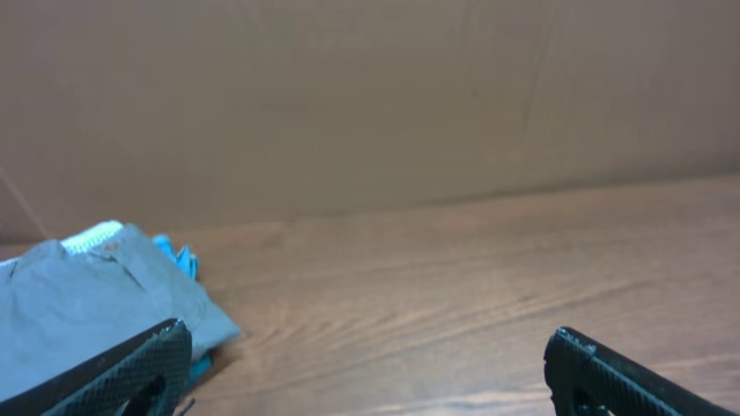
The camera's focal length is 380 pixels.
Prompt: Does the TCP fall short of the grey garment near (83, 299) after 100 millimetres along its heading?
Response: yes

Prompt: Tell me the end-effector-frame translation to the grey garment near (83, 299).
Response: left: 29 centimetres, then down: 18 centimetres, then forward: 23 centimetres

